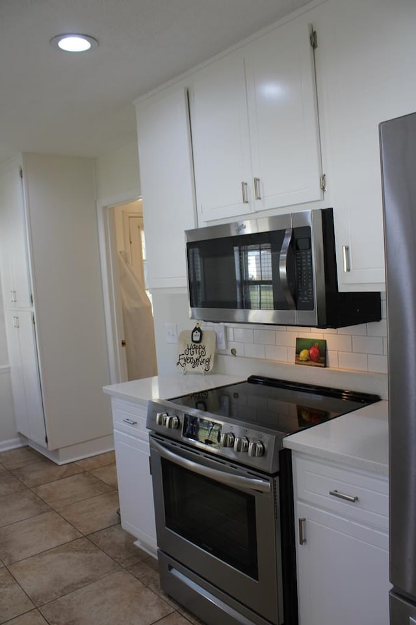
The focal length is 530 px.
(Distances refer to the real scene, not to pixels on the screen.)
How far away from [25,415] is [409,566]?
3982 mm

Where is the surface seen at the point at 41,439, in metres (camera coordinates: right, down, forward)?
(-1.35, 1.03, 4.30)

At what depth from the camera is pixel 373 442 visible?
1.76m

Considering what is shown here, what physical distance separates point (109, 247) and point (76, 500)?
198cm

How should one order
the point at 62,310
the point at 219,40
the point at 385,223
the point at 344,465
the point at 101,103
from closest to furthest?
the point at 385,223
the point at 344,465
the point at 219,40
the point at 101,103
the point at 62,310

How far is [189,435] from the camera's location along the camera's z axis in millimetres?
2240

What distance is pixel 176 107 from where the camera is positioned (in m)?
2.66

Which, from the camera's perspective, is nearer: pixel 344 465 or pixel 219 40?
pixel 344 465

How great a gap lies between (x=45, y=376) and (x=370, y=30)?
3313 millimetres

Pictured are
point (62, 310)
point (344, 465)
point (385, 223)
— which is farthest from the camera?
point (62, 310)

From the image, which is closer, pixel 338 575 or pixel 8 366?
pixel 338 575

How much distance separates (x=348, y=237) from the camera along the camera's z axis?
1.95 meters

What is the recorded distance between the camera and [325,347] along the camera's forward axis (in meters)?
2.45

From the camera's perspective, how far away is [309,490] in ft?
6.02

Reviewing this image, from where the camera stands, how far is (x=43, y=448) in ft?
14.9

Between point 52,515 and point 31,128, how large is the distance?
8.17 feet

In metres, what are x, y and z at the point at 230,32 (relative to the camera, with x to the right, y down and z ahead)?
(0.09, -1.16, 2.20)

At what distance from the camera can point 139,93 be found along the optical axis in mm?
2832

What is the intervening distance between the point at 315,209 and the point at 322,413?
0.81 metres

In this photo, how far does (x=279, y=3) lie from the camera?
6.52 feet

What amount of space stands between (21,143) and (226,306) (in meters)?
2.21

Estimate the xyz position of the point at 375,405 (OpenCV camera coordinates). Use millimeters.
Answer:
(685, 379, 2160)

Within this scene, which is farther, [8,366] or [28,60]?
[8,366]
